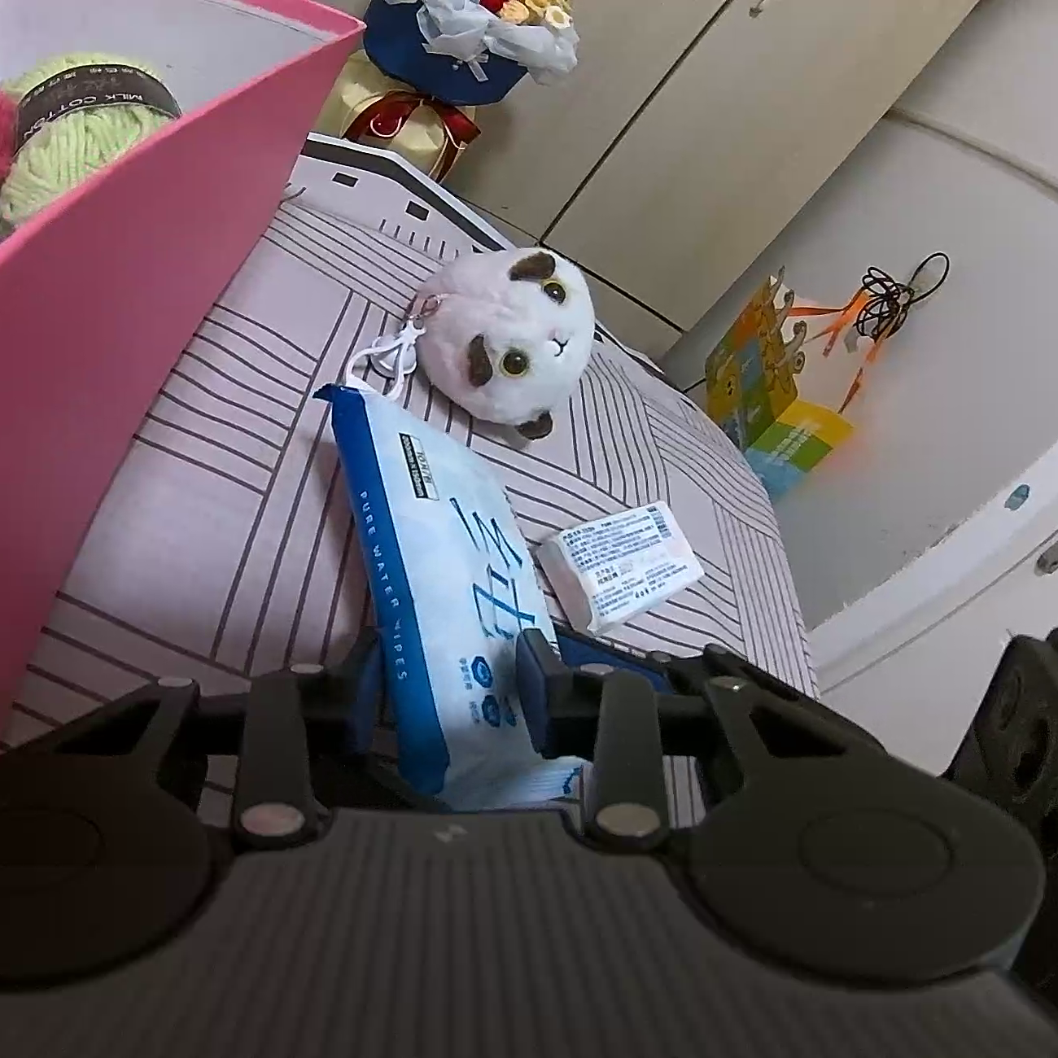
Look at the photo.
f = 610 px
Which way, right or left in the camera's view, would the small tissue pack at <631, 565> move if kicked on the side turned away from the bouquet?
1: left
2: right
1
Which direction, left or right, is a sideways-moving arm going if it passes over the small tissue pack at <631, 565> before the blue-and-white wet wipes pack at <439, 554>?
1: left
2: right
1
